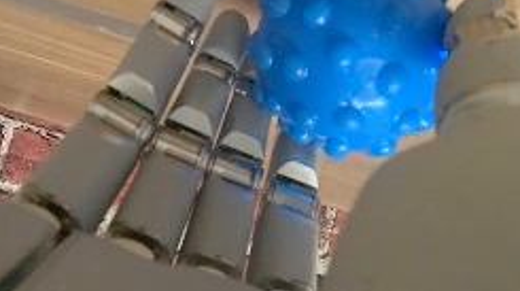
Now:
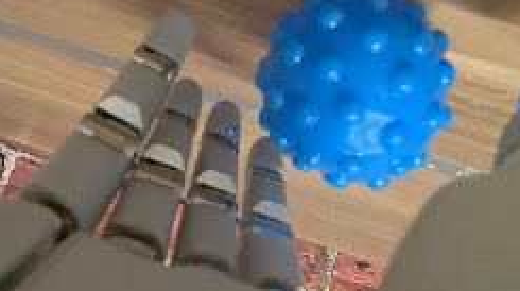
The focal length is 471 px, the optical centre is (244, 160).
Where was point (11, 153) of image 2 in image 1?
[9, 123]
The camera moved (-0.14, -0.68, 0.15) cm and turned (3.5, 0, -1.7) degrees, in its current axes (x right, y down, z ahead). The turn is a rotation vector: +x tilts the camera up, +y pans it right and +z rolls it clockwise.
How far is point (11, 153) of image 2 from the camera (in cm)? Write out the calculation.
Same point in image 1: (9, 123)
Lens distortion: small
With the camera's turn undone = (9, 123) rotated by (-3.5, 0, 1.7) degrees = (11, 145)
Shift in y = 145 - 153 = -8 px, too small to triangulate
Depth by eye ≈ 54.6 cm
